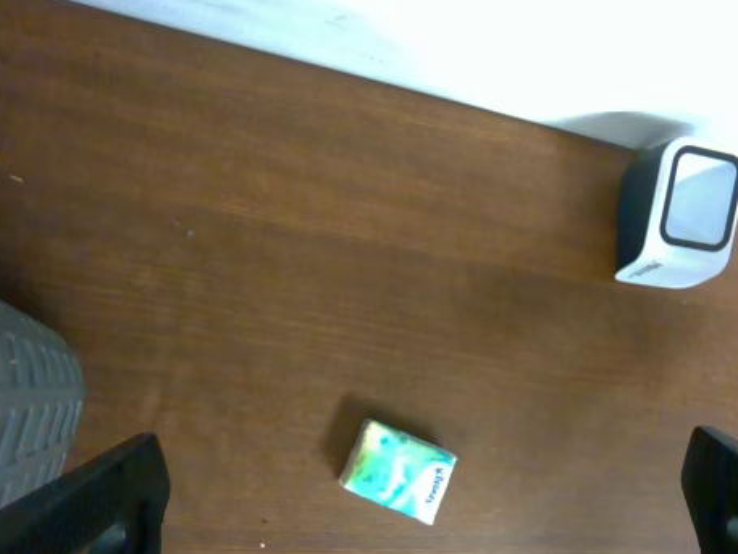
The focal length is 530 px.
Estimate how far from the lens the spot at pixel 142,163 is.
(A) 89.1 cm
(B) 43.6 cm
(C) 62.3 cm
Answer:
(B) 43.6 cm
The spot at pixel 171,441 is how far from the camera?
(A) 40.1 cm
(B) 81.2 cm
Answer:
(A) 40.1 cm
Which is closer: the spot at pixel 8,312, the spot at pixel 7,540?
(A) the spot at pixel 7,540
(B) the spot at pixel 8,312
Answer:
(A) the spot at pixel 7,540
Camera-to-spot at pixel 554,25 range?
(A) 318.9 cm
(B) 155.9 cm
(C) 76.2 cm
(D) 37.3 cm
Answer:
(D) 37.3 cm
How far back from the lens is the spot at pixel 462,202?
(A) 47.3 cm
(B) 27.2 cm
(C) 15.6 cm
Answer:
(A) 47.3 cm
